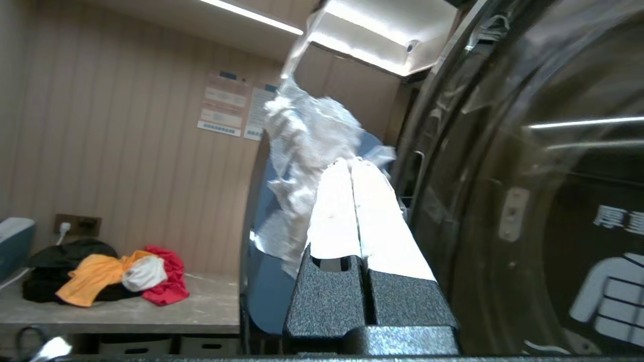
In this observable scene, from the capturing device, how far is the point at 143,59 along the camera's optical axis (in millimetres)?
1351

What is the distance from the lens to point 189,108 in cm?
145.5

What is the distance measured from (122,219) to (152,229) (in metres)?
0.12

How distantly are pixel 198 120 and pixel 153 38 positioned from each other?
373mm

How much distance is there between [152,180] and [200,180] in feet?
0.67

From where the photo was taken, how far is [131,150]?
4.639 ft

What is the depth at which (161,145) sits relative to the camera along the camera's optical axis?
1458 millimetres

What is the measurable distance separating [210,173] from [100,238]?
54.3 centimetres

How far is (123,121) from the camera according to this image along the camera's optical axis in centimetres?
138.9

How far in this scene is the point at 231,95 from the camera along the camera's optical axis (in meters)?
1.50

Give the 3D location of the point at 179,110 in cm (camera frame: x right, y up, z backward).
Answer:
(-62.4, 31.7, -144.7)

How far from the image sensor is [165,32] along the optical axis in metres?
1.35

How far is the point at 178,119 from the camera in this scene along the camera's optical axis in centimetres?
145.3

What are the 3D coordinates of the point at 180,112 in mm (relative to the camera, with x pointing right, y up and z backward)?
(-621, 306, -1450)

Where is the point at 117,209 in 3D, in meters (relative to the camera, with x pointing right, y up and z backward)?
(-0.879, -0.124, -1.410)

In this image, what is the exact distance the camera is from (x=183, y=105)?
4.740 ft
